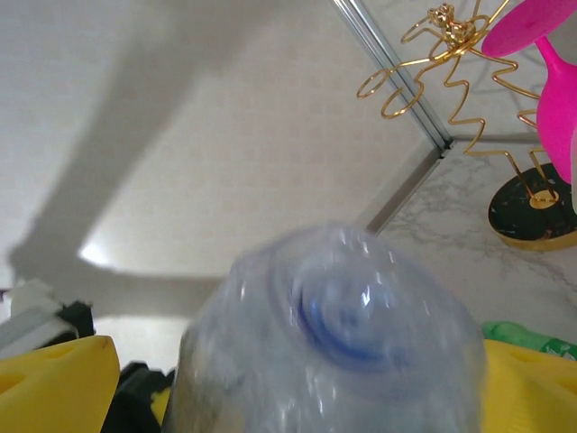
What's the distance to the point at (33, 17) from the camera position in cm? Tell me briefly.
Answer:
It's roughly 51.9 centimetres from the lens.
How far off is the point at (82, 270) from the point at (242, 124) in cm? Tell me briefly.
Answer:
I get 38.7 centimetres.
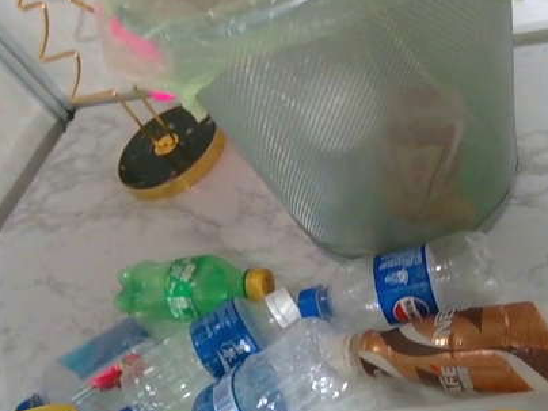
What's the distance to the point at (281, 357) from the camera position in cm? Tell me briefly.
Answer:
It's roughly 37.9 centimetres from the lens.
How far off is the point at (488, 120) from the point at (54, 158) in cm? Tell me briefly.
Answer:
I get 69.1 centimetres.
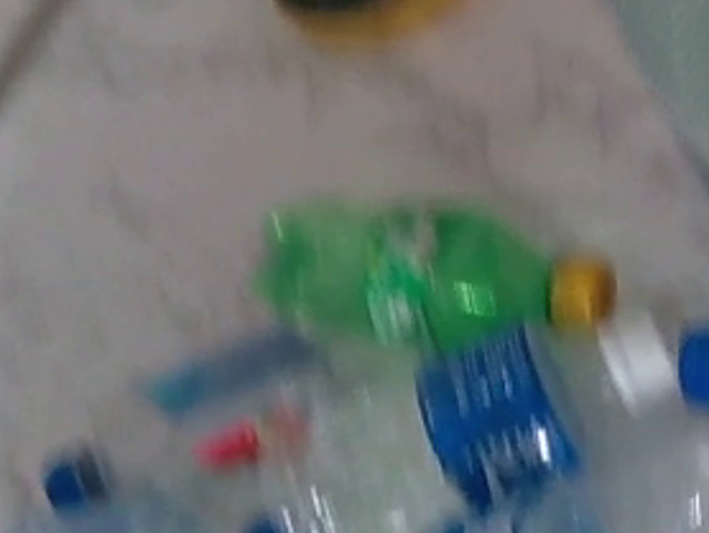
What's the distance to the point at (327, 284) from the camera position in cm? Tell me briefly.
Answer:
It's roughly 43.5 centimetres from the lens.
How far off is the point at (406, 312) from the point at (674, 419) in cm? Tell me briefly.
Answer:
I get 11.1 centimetres.
